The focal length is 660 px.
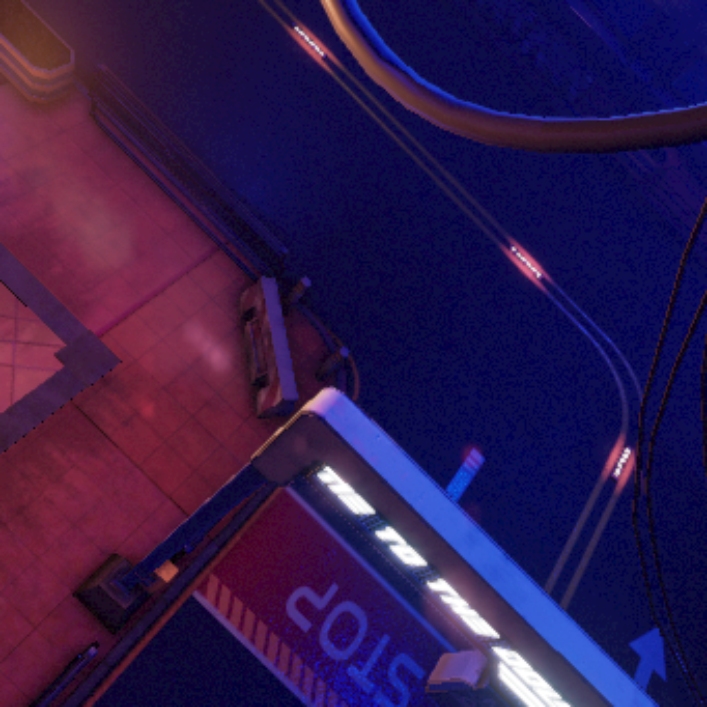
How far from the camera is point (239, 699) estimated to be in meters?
9.72

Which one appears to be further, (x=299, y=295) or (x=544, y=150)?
(x=299, y=295)

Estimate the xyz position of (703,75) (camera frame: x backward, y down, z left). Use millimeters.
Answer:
(-24259, -8832, -11231)

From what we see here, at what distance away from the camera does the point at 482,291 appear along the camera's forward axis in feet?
55.9

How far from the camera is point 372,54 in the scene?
4.73m

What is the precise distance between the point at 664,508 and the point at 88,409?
44.8ft

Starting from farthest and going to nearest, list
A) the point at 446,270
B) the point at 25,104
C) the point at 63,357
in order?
the point at 446,270 → the point at 25,104 → the point at 63,357

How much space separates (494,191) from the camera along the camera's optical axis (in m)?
19.2

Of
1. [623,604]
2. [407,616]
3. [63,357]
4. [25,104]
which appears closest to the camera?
[63,357]

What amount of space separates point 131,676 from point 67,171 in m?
9.14

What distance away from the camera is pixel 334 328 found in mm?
14175

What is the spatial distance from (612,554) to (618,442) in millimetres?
3008

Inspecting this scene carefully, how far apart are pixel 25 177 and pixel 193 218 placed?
3145mm

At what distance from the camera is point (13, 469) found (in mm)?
9499

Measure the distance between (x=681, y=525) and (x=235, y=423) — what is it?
11.6 m

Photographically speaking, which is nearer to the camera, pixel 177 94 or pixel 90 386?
pixel 90 386

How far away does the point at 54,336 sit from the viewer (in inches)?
426

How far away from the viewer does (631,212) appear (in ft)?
72.6

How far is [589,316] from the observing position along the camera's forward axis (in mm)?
18709

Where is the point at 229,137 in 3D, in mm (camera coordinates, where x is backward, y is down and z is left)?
(-15228, -4702, 2866)

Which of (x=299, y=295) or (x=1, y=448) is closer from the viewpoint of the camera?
(x=1, y=448)

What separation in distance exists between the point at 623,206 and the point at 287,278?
12.7 metres

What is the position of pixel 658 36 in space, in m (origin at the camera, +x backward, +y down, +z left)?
(-24.10, -10.06, -9.68)
